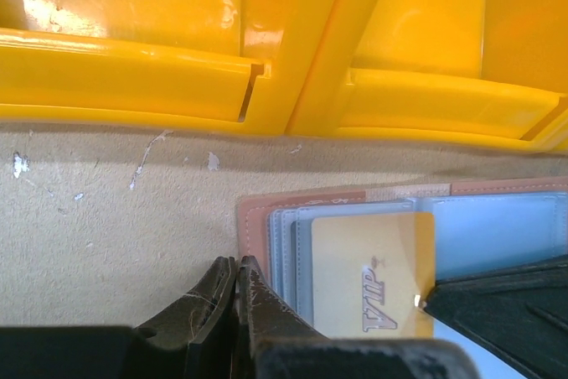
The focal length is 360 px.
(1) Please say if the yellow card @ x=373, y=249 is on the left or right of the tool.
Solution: Right
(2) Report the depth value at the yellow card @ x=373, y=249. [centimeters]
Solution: 15.2 cm
